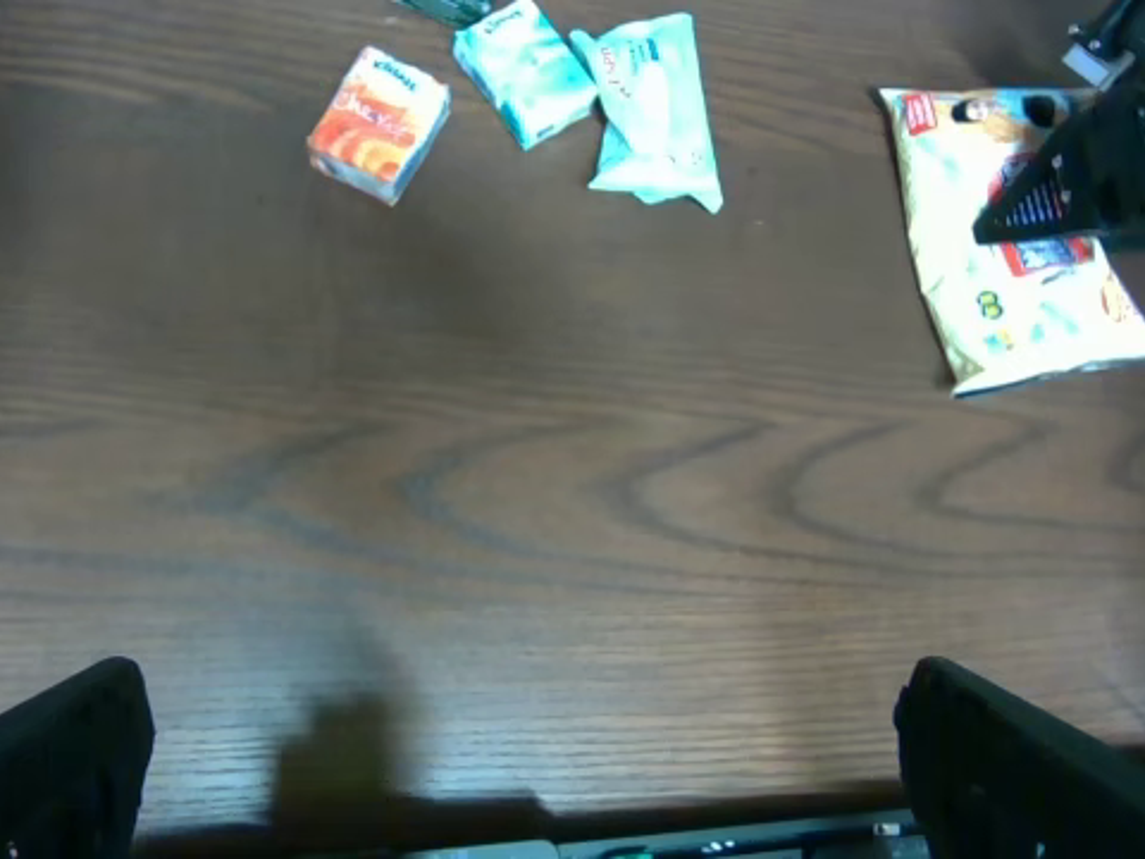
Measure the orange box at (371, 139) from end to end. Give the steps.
Actual size ≈ 7.5 cm
Edge pixels: (345, 183), (414, 68)
Apparent size = √((414 - 345)² + (183 - 68)²) = 134 px
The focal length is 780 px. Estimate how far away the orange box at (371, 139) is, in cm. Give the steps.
Distance from the camera = focal length × actual size / apparent size = 780 × 7.5 / 134 = 43.7 cm
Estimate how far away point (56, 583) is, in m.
0.367
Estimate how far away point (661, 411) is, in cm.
44.2
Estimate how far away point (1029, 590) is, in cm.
46.2
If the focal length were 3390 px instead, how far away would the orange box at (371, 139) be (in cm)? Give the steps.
Distance from the camera = focal length × actual size / apparent size = 3390 × 7.5 / 134 = 189.7 cm
